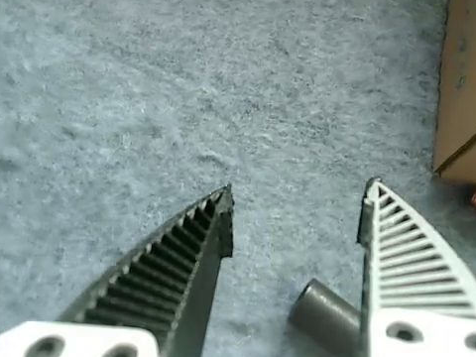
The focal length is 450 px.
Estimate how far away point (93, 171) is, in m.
0.191
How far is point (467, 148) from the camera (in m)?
0.185
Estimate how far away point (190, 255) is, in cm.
10.4
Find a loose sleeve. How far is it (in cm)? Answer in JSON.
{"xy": [322, 314], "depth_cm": 15.7}
